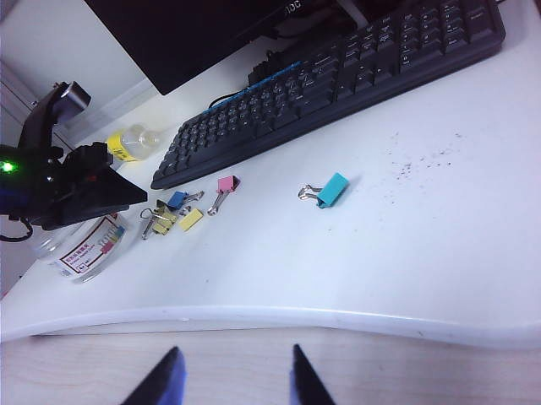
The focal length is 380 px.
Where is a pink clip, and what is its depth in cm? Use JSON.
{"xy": [228, 183], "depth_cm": 40.8}
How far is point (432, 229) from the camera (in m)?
0.218
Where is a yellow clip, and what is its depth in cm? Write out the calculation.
Pixel: (187, 223)
Edges: (182, 226), (199, 211)
Span in pixels = √((199 - 182)² + (226 - 211)²) = 23 px
True span ≈ 2.5 cm
Depth = focal length · true span / span in pixels = 380 · 2.5 / 23 = 41.3 cm
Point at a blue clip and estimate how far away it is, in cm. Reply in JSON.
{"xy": [327, 194], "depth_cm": 28.3}
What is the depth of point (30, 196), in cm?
32.7
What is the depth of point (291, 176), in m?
0.357
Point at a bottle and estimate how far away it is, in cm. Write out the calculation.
Pixel: (132, 143)
Edges: (128, 128), (139, 159)
Span in pixels = √((139 - 128)² + (159 - 128)²) = 33 px
True span ≈ 6.0 cm
Depth = focal length · true span / span in pixels = 380 · 6.0 / 33 = 69.1 cm
